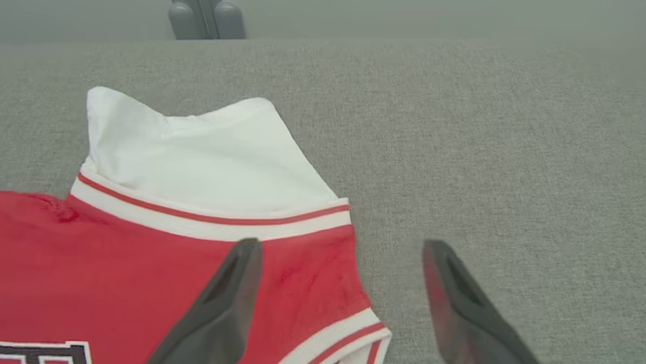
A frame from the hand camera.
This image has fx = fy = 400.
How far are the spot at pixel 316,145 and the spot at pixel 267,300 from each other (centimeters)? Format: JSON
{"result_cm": 11.6}
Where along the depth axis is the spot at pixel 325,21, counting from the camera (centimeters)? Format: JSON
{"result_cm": 64.2}
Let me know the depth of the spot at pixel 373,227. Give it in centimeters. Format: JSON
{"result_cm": 24.5}
